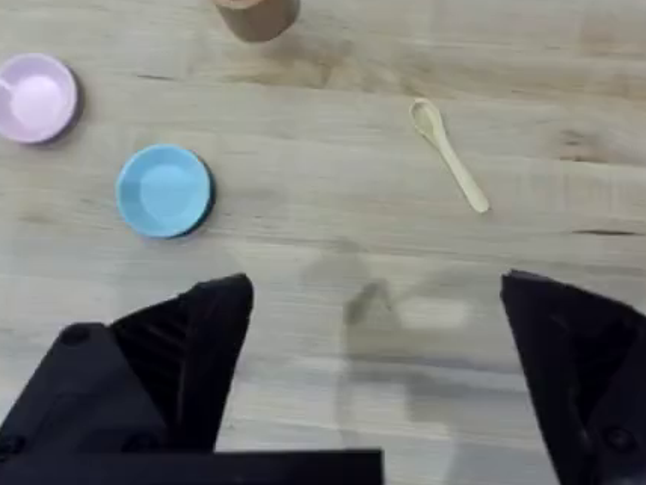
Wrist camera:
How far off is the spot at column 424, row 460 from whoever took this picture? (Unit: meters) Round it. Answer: 0.44 m from the camera.
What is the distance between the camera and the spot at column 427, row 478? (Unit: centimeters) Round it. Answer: About 44 cm.
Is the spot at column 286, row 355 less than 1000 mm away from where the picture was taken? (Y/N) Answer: Y
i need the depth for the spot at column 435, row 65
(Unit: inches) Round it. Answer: Estimated at 18 in.
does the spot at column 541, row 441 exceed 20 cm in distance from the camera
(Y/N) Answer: Y
